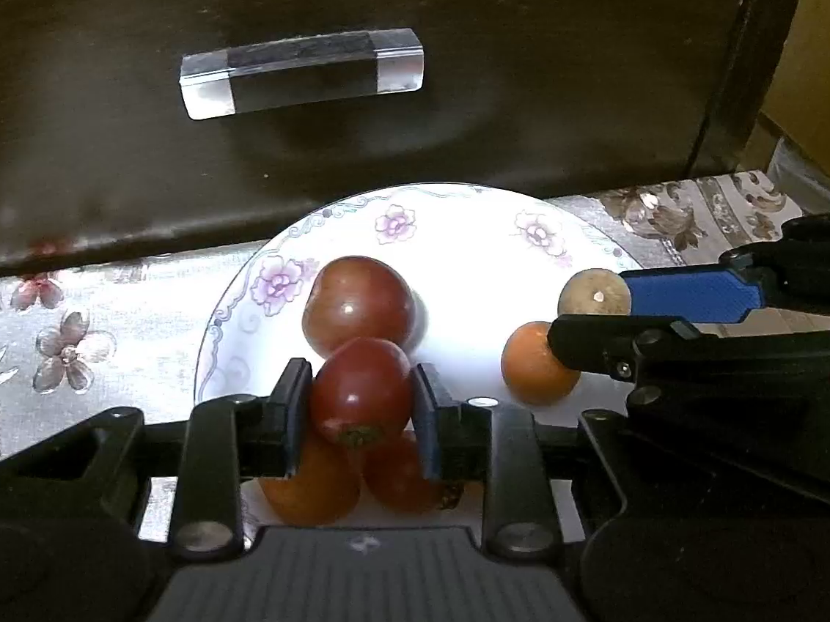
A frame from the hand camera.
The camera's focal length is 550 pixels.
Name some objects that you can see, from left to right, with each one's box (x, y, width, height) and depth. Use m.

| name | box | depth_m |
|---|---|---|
| white floral plate | [195, 183, 444, 243] | 0.236 |
| orange tomato | [501, 321, 79, 84] | 0.185 |

